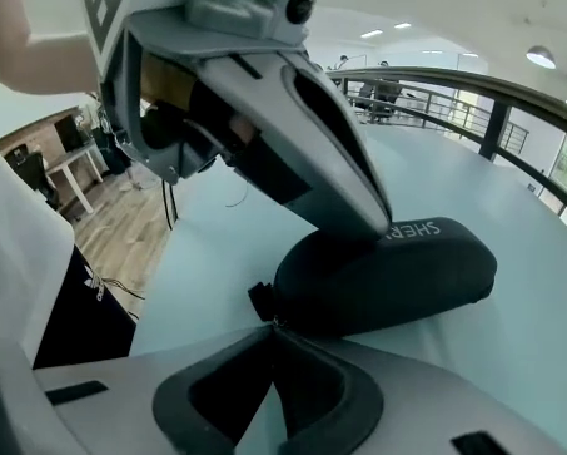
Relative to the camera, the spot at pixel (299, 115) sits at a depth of 8.0 centimetres.
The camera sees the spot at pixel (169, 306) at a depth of 13.3 centimetres.
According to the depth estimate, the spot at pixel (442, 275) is 10.5 centimetres from the camera.
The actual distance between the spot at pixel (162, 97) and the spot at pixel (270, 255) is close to 14.5 centimetres.
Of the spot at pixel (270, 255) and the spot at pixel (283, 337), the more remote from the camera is the spot at pixel (270, 255).
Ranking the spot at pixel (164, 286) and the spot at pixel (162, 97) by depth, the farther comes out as the spot at pixel (164, 286).
